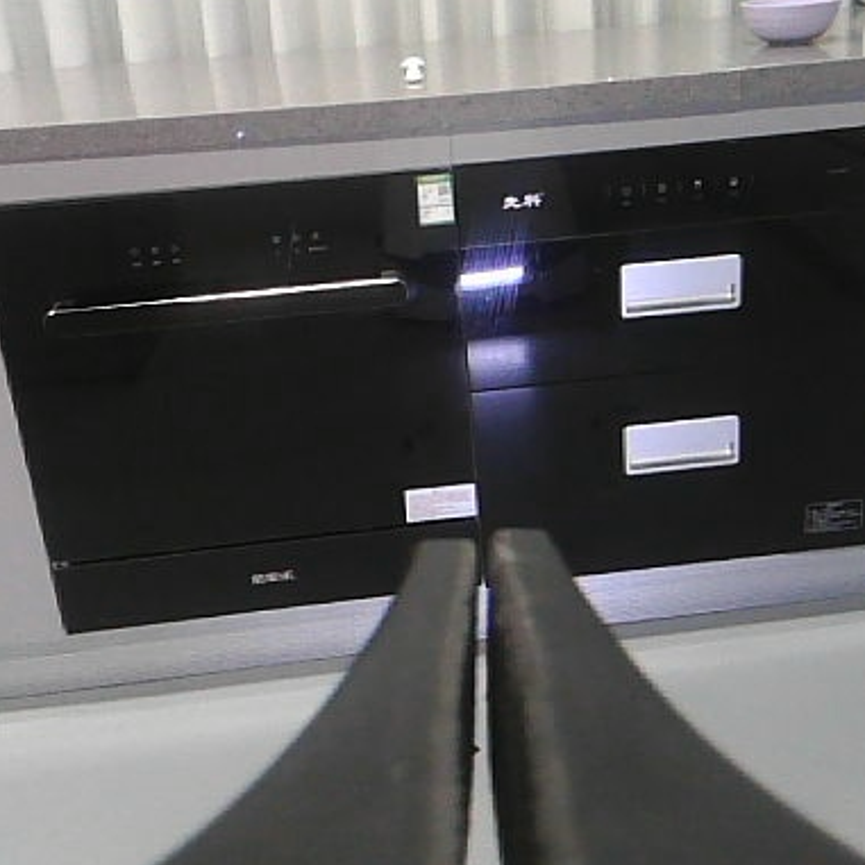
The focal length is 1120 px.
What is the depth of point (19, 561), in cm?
152.9
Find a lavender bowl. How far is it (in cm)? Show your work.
Pixel: (784, 21)
Endpoints: (745, 20), (832, 20)
Size in pixels = 832 - 745 = 87 px
Real size ≈ 11.2 cm
Distance = focal length · real size / size in pixels = 1120 · 11.2 / 87 = 144.2 cm
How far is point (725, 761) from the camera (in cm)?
7.5
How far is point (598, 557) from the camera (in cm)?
163.3
